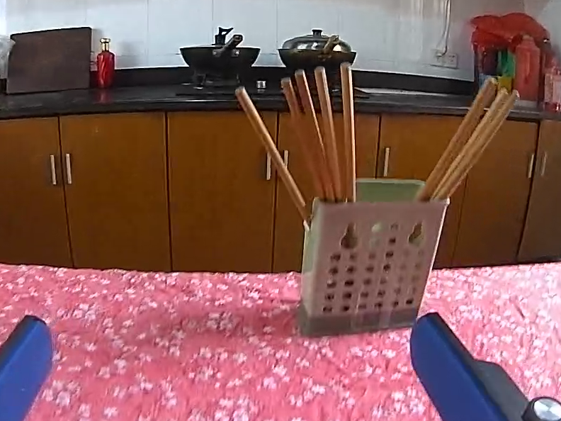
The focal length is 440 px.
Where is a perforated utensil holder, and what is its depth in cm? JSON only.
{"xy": [370, 250], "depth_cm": 38.1}
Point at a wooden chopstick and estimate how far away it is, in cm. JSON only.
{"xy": [484, 96], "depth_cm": 31.2}
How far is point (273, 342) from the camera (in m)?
0.40
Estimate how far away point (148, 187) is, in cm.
148.3
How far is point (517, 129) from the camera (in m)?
1.50
